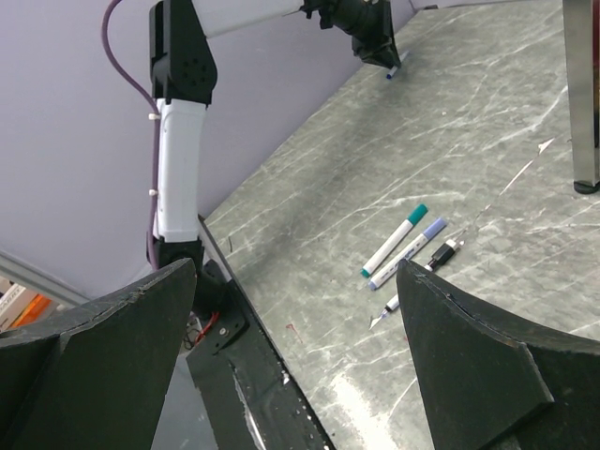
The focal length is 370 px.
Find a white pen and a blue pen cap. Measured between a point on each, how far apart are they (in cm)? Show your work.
White pen: at (411, 220), depth ≈ 48.2 cm
Blue pen cap: at (438, 225), depth ≈ 45.3 cm
Difference across the image ≈ 2.6 cm
Depth difference = 48.2 - 45.3 = 2.9 cm
Straight-line distance = sqrt(difference across the image^2 + depth difference^2) = sqrt(2.6^2 + 2.9^2) = 3.9 cm
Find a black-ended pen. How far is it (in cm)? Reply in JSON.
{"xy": [448, 248], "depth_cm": 42.1}
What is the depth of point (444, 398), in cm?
9.7
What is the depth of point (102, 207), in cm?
74.1
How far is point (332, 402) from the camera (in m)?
0.40
